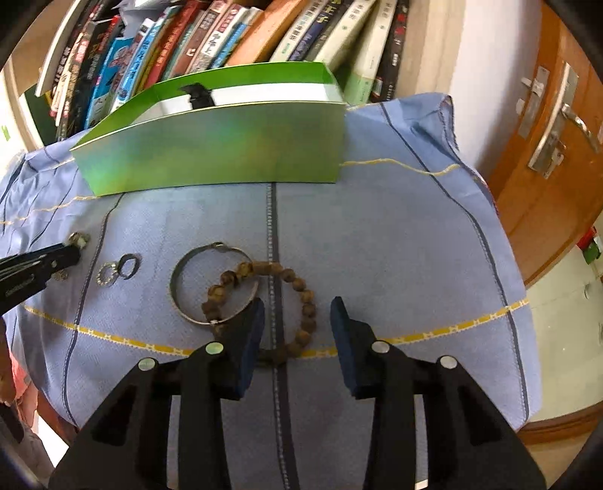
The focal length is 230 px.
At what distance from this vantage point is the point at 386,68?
262 millimetres

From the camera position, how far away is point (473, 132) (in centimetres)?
30.9

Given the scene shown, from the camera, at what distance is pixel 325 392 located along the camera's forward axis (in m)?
0.099

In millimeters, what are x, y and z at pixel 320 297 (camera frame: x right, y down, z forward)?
(13, 30, 134)

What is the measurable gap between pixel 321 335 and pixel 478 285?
11.7 cm

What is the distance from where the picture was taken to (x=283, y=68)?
25.9 cm

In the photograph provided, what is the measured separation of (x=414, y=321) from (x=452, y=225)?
9.4cm

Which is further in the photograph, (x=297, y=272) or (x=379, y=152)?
(x=379, y=152)

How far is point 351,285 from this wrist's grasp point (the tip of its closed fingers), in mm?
35

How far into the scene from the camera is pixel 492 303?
0.388 ft

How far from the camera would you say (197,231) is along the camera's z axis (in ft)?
0.537

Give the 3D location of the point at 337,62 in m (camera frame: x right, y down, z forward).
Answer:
(0.059, -0.279, 0.268)

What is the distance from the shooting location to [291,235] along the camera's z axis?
0.162 m

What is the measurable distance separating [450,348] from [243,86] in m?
0.384

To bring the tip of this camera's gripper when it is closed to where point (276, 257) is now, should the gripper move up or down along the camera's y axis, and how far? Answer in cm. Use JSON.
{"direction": "up", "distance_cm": 2.9}

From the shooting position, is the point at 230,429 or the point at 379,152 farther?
the point at 379,152

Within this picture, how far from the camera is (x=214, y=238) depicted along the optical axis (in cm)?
16.0

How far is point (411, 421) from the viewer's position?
0.041 meters

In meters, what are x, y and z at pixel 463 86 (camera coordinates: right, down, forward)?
(0.277, -0.267, 0.242)

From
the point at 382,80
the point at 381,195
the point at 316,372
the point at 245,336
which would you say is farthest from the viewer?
the point at 382,80

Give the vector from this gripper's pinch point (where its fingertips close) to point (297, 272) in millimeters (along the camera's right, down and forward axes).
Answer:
(-2, -20, 15)

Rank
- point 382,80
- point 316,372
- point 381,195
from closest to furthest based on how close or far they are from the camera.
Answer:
point 316,372 < point 381,195 < point 382,80

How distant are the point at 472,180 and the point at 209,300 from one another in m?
0.266

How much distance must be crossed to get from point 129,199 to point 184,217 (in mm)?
85

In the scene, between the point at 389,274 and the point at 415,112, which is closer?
the point at 389,274

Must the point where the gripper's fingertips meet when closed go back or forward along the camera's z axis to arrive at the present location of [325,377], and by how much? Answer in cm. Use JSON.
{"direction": "back", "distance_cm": 2.5}

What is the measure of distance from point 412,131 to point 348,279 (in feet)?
0.827
